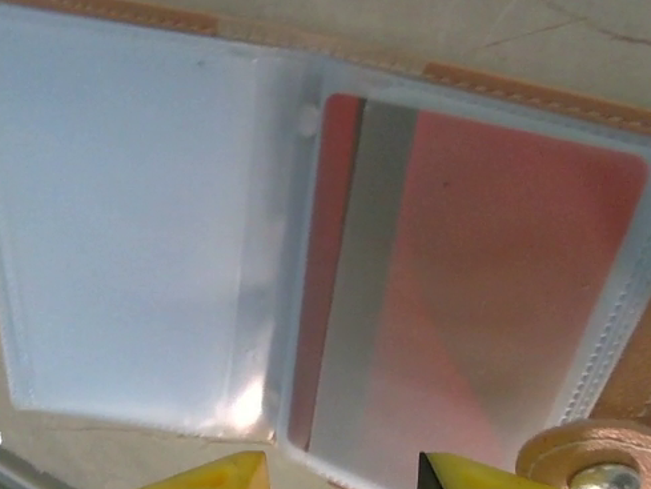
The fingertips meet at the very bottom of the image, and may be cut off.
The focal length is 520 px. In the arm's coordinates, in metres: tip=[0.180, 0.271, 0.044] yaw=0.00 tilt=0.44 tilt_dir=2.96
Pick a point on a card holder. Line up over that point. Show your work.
Card holder: at (184, 243)
Spot straight below the gripper: (390, 405)
Error right in the picture ≈ -0.045 m
Error up in the picture ≈ 0.033 m
Picture right, in the arm's axes = (cos(yaw), sin(yaw)) = (cos(0.00), sin(0.00)) = (1.000, 0.000)
Picture up, in the arm's axes = (-sin(yaw), cos(yaw)) = (0.000, 1.000)
Move = error right × picture right + error up × picture up = -0.045 × (1.000, 0.000) + 0.033 × (0.000, 1.000) = (-0.045, 0.033) m
New position = tip + move = (0.180, 0.271) + (-0.045, 0.033) = (0.135, 0.304) m
Length of the move = √((-0.045)² + 0.033²) = 0.056 m
Lined up before the move (within 0.02 m)? 0.056 ≥ 0.02, so no
